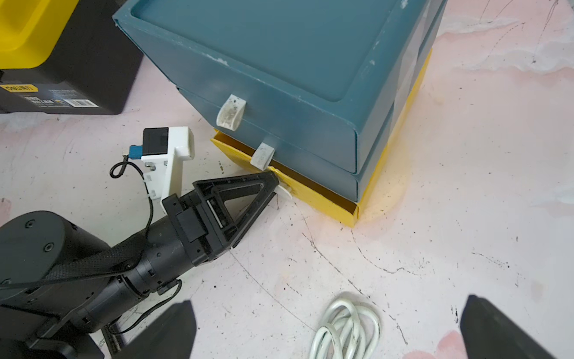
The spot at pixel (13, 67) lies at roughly 36.1 cm from the camera.
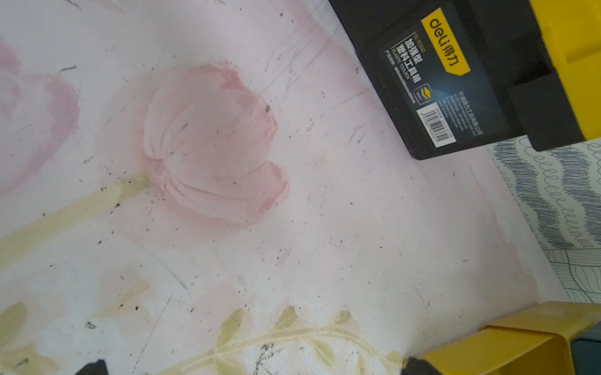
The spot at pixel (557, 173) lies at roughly 51.9 cm from the camera.
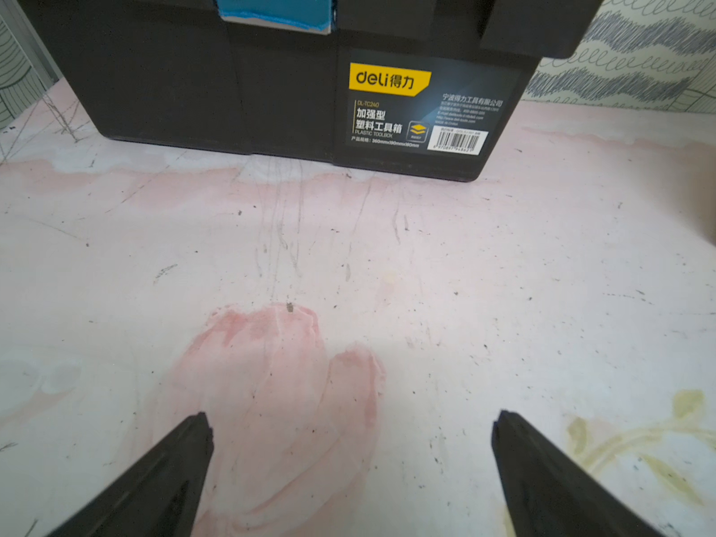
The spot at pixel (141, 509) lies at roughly 6.7 cm from the camera.
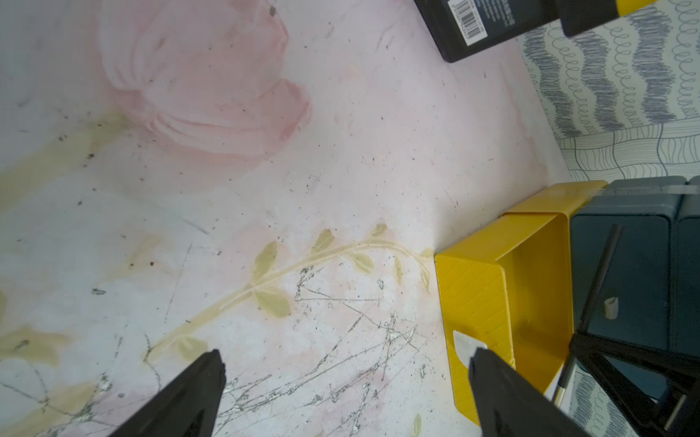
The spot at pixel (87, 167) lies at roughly 12.1 cm from the camera.
